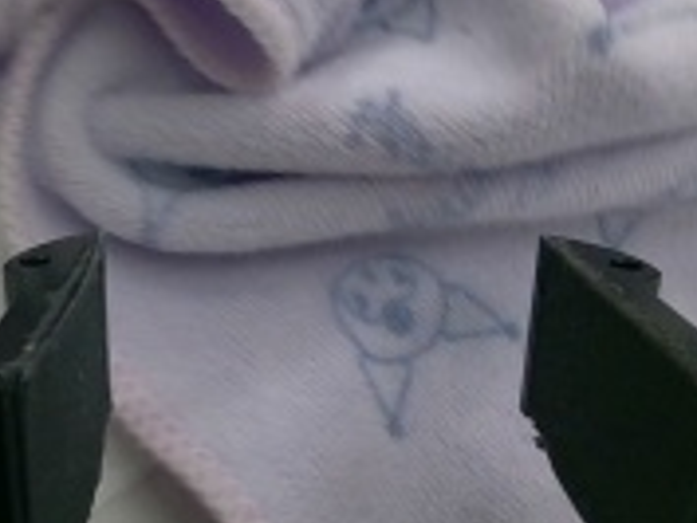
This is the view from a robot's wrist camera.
Q1. Estimate, in the real 3D scene, the distance from the spot at (64, 108) to the spot at (431, 13). [centimetres]
A1. Around 5.3 centimetres.

Q2. Is the spot at (324, 127) out past 20 centimetres from the camera?
A2. No.

Q3. what depth is the spot at (64, 108) at
[centimetres]
A3. Around 10.3 centimetres.

Q4. The spot at (431, 13) — depth? [centimetres]
A4. Around 12.2 centimetres.

Q5. Estimate the real-world distance between the spot at (446, 88) and the spot at (628, 454). [centimetres]
A5. Around 5.1 centimetres.

Q6. Is the spot at (446, 88) nearer the camera than the spot at (628, 454) is?
A6. No.

